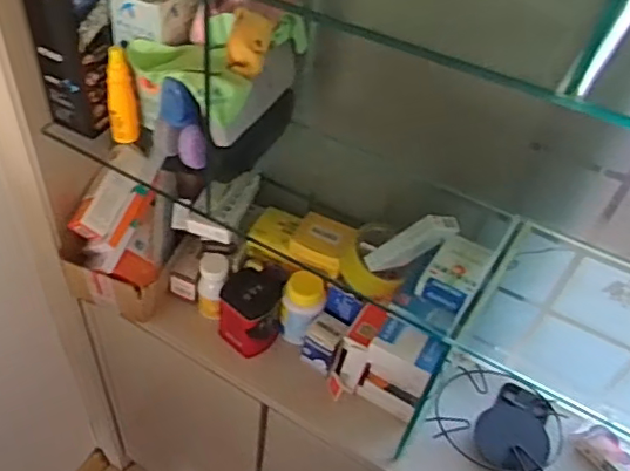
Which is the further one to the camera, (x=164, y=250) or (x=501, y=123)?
(x=164, y=250)

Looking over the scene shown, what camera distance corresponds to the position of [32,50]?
2.348ft

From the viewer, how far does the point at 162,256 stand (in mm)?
906

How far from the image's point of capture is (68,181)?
2.981ft

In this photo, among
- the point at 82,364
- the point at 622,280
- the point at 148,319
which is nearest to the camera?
the point at 622,280

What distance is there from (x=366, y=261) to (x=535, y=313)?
20.7cm

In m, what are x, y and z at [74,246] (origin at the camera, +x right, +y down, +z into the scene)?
(-0.350, 0.016, 0.912)

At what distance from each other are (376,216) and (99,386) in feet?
2.194

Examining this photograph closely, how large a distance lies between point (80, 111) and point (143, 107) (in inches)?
3.02

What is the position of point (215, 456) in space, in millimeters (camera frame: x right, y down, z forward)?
(-184, 408, 1179)

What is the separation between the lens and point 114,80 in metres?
0.730

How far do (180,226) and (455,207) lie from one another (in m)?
0.352

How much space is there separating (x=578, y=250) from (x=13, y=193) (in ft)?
2.311

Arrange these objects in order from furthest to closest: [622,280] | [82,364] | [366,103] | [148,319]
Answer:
1. [82,364]
2. [148,319]
3. [366,103]
4. [622,280]

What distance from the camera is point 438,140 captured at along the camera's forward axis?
32.14 inches

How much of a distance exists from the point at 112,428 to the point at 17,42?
2.963 feet

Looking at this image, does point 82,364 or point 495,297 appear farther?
point 82,364

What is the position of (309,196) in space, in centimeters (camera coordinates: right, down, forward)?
(-1.2, -5.3, 92.4)

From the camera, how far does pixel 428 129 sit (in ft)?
2.677

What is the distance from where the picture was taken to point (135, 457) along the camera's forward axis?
1.383m

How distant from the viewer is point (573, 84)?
1.497ft

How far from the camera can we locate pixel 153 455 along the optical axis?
52.61 inches
